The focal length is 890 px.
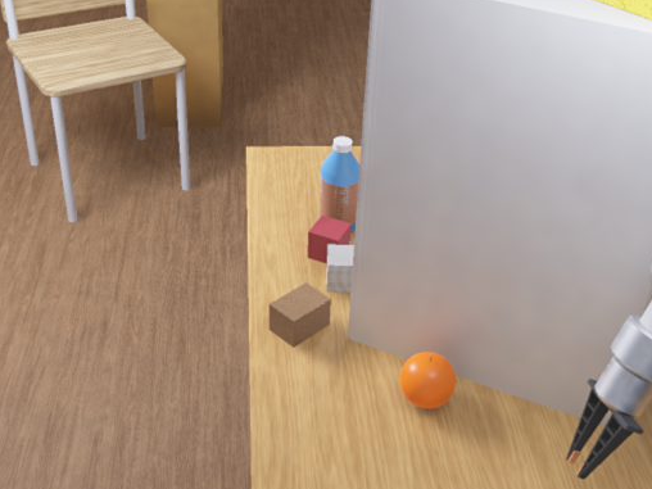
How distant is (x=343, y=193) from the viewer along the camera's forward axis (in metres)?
1.446

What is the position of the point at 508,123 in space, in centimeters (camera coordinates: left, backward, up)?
(-20.7, -99.4, 13.7)

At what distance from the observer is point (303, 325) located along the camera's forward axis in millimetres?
1260

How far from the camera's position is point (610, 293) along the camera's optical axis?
105.6cm

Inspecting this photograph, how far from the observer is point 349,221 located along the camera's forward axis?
58.46 inches

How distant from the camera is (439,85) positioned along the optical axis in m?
1.006

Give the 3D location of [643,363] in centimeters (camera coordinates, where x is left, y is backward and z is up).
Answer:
(-33.2, -92.4, -12.5)

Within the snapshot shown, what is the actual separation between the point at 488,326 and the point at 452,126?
0.288 metres

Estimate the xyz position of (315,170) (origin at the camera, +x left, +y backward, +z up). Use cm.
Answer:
(2.0, -165.7, 13.9)

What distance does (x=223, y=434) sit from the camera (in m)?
2.129

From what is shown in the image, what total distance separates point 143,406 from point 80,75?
1.006 meters

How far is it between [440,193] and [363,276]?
7.41 inches

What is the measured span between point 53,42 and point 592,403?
224.5 centimetres

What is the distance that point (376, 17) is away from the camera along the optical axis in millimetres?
995

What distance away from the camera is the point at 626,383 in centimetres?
94.1

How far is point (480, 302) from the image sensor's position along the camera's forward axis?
114.8 centimetres
